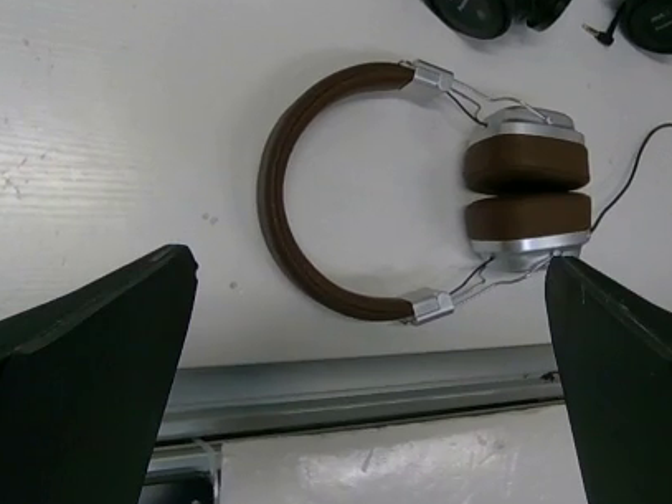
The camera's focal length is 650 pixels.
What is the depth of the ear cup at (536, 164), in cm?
41.4
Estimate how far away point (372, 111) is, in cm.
42.2
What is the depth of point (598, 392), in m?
0.110
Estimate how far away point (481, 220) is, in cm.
41.1
